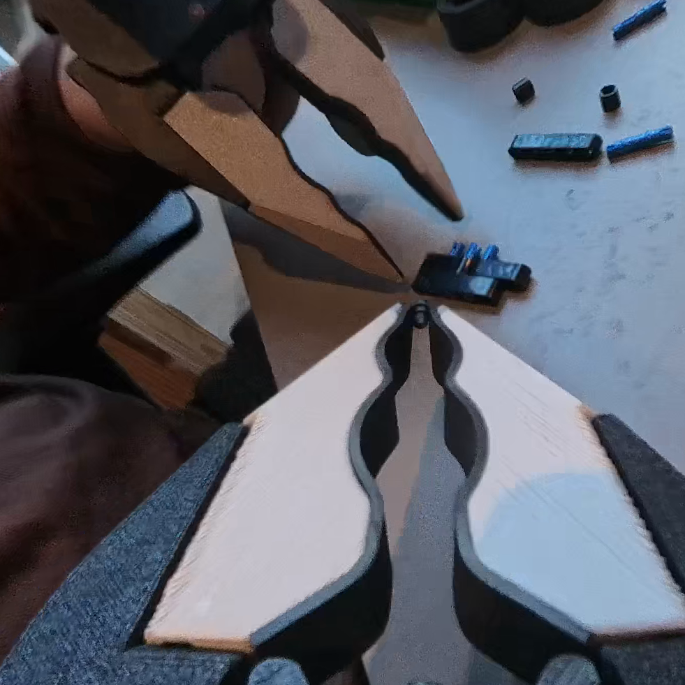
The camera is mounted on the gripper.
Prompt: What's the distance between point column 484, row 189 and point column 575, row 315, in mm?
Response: Approx. 83 mm

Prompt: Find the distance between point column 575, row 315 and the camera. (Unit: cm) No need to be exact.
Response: Approx. 18 cm

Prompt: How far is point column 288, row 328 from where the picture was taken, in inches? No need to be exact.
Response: Approx. 10 in

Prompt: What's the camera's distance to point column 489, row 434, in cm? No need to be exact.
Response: Approx. 9 cm

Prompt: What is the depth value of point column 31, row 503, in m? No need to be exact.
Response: Approx. 0.24 m

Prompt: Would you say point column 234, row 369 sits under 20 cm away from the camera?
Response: No

